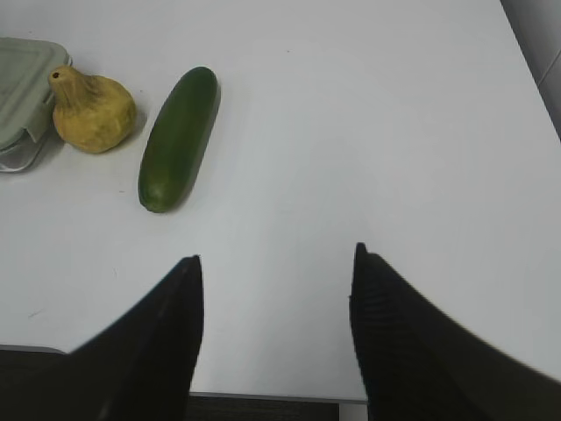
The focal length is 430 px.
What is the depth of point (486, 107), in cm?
48.9
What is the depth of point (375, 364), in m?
0.101
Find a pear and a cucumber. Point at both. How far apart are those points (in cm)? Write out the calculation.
Pear: pixel (92, 109), depth ≈ 39.3 cm
Cucumber: pixel (180, 137), depth ≈ 40.2 cm
Gap across the image ≈ 8.0 cm
Depth gap = 40.2 − 39.3 = 0.9 cm
Total distance = √(gap across the image² + depth gap²) = √(8.0² + 0.9²) = 8.1 cm
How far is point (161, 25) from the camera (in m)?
0.555
